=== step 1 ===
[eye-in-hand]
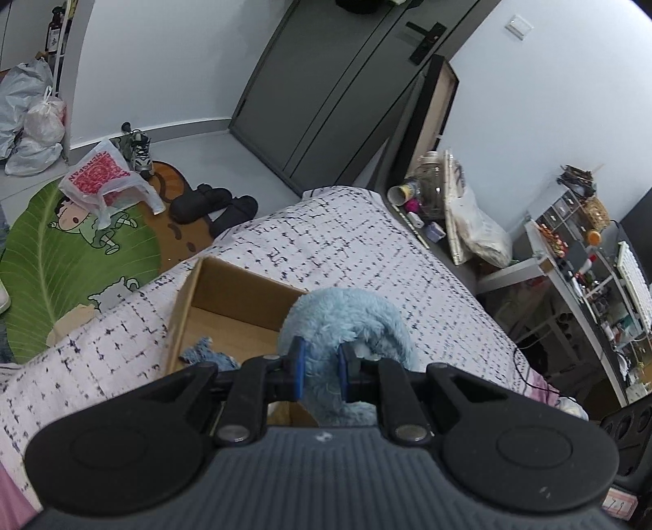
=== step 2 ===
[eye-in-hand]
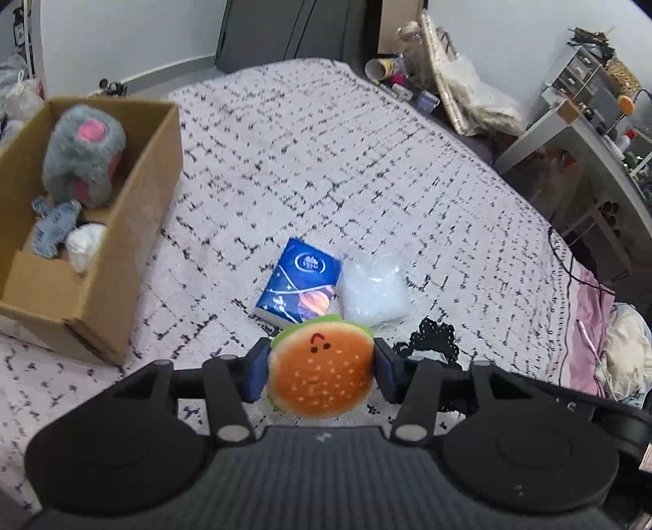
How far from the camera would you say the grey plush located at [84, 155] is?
About 167 mm
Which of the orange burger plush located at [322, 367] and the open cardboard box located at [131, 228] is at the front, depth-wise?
The orange burger plush
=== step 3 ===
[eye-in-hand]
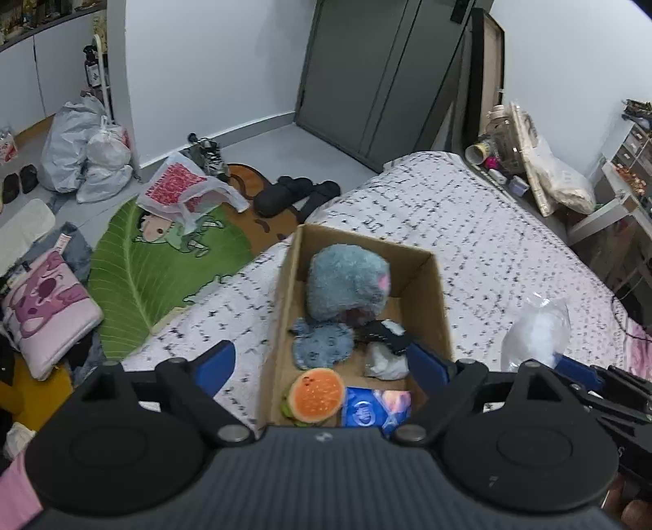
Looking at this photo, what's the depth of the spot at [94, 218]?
About 902 mm
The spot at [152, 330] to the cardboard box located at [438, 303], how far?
About 738 mm
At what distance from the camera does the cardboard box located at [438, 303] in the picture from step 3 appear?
About 288 mm
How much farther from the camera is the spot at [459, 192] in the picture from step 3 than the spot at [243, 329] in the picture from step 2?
354 mm
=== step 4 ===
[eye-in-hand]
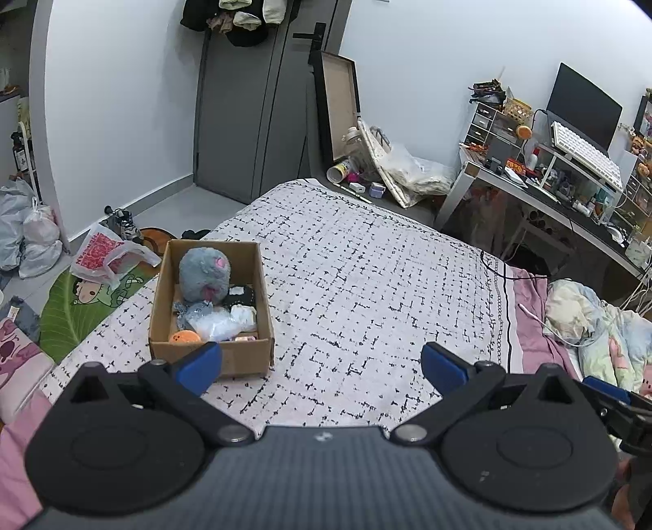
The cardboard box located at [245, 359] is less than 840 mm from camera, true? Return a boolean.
True
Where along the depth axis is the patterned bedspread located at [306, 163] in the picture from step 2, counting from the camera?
About 335 mm
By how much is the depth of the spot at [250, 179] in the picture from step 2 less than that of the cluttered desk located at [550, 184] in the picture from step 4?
529 mm
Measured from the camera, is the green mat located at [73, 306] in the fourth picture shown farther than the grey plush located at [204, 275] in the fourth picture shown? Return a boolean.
True
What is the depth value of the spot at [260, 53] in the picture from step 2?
About 1119 mm
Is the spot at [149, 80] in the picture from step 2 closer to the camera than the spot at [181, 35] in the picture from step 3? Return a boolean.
False
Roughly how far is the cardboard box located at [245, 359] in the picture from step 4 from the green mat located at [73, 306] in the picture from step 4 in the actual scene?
About 986 mm
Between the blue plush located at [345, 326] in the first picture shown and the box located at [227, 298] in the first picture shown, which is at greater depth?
The box
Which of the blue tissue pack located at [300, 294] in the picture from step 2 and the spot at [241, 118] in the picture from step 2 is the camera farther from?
The spot at [241, 118] in the picture from step 2
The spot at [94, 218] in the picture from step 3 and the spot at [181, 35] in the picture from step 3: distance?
About 750 mm
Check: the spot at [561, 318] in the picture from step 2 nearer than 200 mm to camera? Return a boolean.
False
